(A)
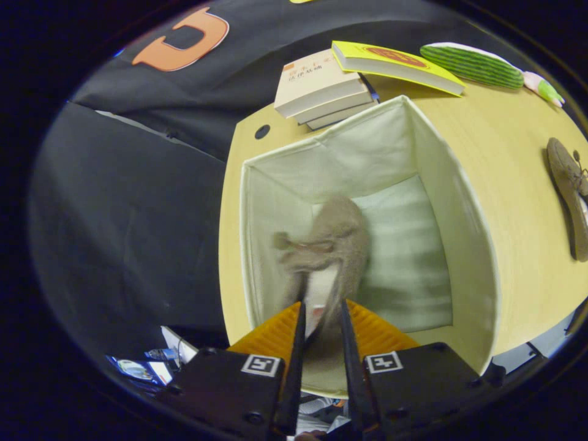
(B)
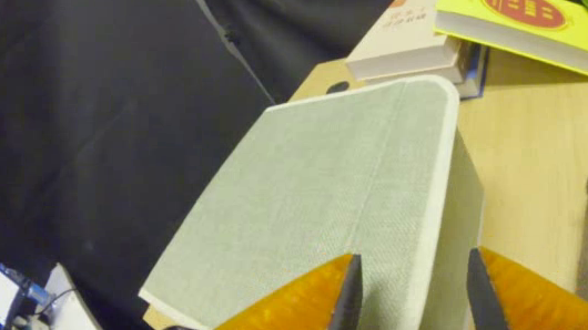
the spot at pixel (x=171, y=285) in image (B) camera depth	23.3 centimetres.
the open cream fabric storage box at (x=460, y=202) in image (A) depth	11.1 centimetres.
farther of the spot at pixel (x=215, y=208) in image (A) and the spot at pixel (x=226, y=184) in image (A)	The spot at pixel (x=215, y=208) in image (A).
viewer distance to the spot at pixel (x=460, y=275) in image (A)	14.0 centimetres.
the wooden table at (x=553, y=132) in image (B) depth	35.0 centimetres.
